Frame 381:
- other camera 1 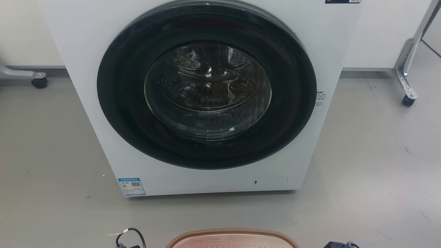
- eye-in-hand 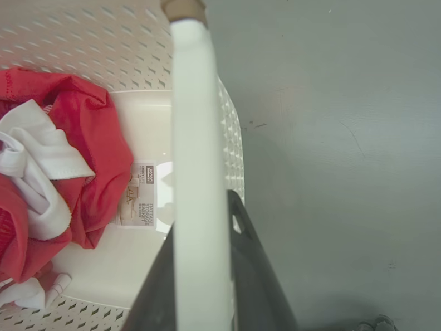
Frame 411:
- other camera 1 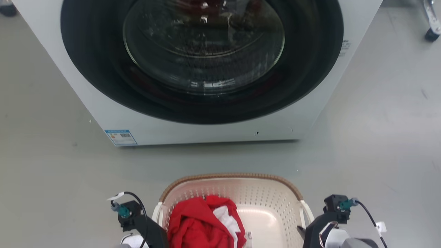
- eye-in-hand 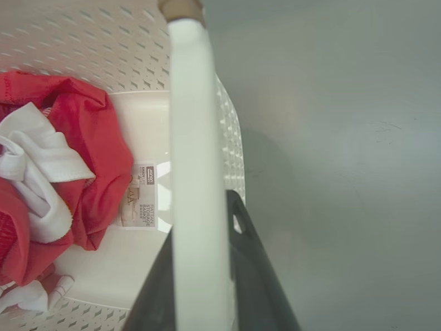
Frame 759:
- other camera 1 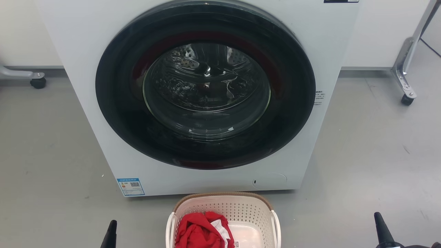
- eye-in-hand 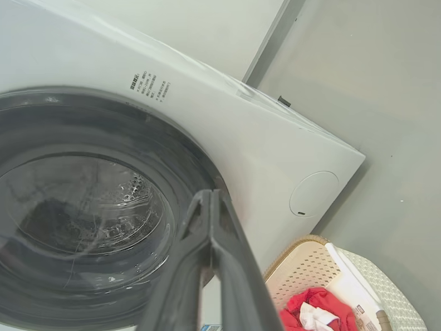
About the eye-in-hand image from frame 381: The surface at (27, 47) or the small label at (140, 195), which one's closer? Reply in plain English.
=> The small label at (140, 195) and the surface at (27, 47) differ in depth, and the closer of them is the surface at (27, 47).
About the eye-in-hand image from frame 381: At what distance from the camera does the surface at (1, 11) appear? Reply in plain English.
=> The distance from the camera to the surface at (1, 11) comes out to 6.0 inches.
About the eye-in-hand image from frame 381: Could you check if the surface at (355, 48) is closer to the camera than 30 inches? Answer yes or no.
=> Yes
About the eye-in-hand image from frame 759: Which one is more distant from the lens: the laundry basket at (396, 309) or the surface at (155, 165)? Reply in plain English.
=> Of the two, the laundry basket at (396, 309) and the surface at (155, 165), the farther is the surface at (155, 165).
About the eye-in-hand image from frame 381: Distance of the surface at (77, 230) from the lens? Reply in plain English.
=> The distance between the lens and the surface at (77, 230) is 7.9 inches.
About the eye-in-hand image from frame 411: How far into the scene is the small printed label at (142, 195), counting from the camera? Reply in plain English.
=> In camera coordinates, the small printed label at (142, 195) has a depth of 8.9 inches.
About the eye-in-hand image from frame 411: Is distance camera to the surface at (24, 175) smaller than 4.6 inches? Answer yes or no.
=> No
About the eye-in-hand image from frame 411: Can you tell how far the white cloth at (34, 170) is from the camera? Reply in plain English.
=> In camera coordinates, the white cloth at (34, 170) has a depth of 6.7 inches.
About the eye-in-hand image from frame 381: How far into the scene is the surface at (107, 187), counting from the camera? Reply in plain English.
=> In camera coordinates, the surface at (107, 187) has a depth of 8.3 inches.
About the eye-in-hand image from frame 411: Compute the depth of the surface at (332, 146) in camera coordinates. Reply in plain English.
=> The surface at (332, 146) has a depth from the camera of 9.6 inches.
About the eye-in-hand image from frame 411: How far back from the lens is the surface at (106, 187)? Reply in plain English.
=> From where the picture was taken, the surface at (106, 187) is about 8.1 inches away.
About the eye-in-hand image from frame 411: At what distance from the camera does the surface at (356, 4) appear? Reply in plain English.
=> The surface at (356, 4) sits 9.5 inches from the camera.
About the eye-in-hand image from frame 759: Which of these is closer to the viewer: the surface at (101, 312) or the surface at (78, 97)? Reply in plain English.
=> Comparing the surface at (101, 312) with the surface at (78, 97), the nearer to the camera is the surface at (78, 97).
